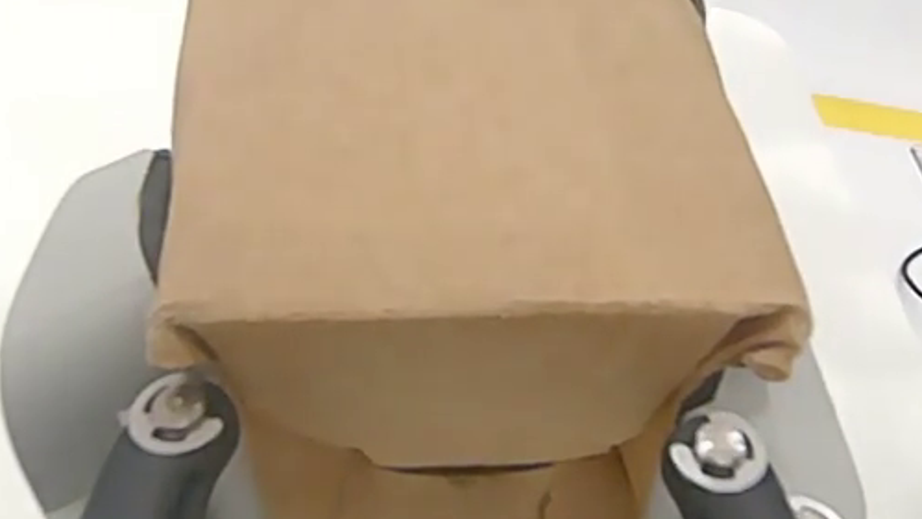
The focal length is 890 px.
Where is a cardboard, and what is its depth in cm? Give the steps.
Position in the image: (475, 217)
Endpoints: (161, 259), (804, 304)
Apparent size = sqrt((804 - 161)**2 + (304 - 259)**2) = 645 px
Real size ~ 7.0 cm
Distance from the camera = focal length * real size / apparent size = 890 * 7.0 / 645 = 9.7 cm
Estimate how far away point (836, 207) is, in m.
0.456
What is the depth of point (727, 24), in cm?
57.4
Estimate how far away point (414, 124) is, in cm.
10.8
